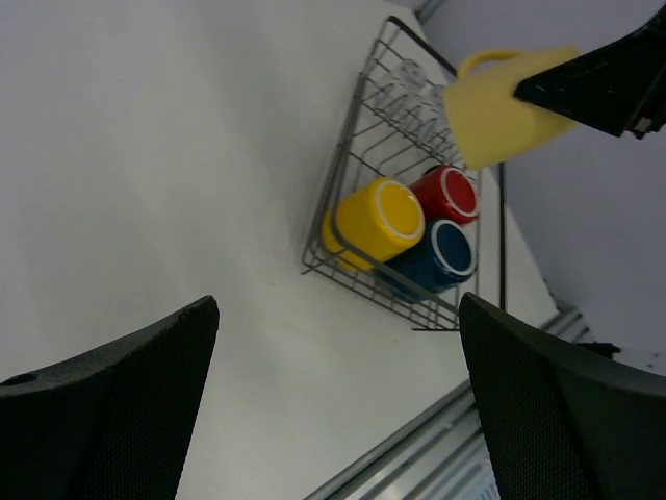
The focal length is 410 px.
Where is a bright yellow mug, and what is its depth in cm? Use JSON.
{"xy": [380, 219], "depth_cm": 41.3}
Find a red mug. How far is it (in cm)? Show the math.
Location: (444, 192)
Opposite edges: (433, 170), (459, 224)
Span in the image = √((459 − 433)² + (224 − 170)²) = 60 px
Actual span ≈ 7.7 cm
Depth = focal length × actual span ÷ span in the image = 410 × 7.7 ÷ 60 = 52.6 cm
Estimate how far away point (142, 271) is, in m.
0.370
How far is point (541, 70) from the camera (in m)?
0.298
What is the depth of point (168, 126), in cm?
43.6
